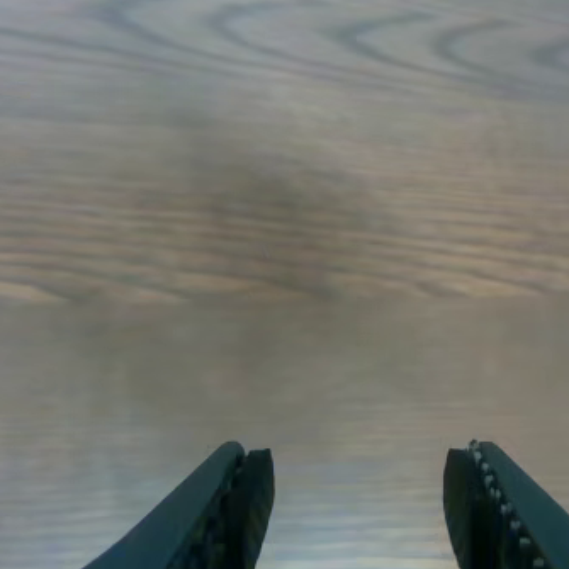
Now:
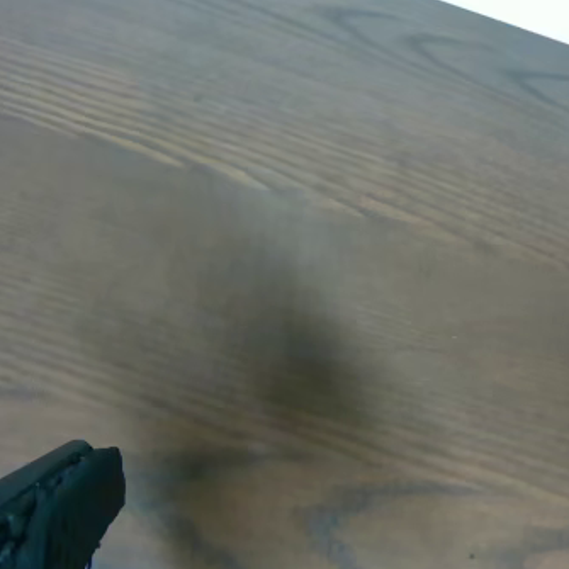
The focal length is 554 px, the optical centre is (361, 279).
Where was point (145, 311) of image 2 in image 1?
out of view
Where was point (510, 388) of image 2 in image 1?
[364, 457]
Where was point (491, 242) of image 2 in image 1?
[331, 282]
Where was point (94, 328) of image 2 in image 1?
out of view
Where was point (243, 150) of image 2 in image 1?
[25, 254]
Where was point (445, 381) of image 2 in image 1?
[295, 472]
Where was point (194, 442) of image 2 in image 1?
out of view
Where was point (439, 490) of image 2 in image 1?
out of view
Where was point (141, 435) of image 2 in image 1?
out of view
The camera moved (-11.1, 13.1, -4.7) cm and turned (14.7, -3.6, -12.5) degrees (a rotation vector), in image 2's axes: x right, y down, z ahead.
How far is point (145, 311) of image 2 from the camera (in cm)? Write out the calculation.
Match in image 1: out of view, so can't triangulate
Estimated depth ≈ 33.1 cm
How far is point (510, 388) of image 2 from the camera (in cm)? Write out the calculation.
Match in image 1: (364, 457)
Lens distortion: small
Corrected for the turn = (364, 457) rotated by (-14.7, 3.6, 12.5) degrees = (341, 631)
Parallax in y = 631 − 388 = 243 px
Pixels from centre = 631 − 279 = 352 px
Depth = (focal length × move down − pixels from centre × move ahead) ÷ parallax = (554 × 13.1 − 352 × (-4.7)) ÷ 243 = (7257.4 − (-1654.4)) ÷ 243 = 8911.8 ÷ 243 = 36.7 cm
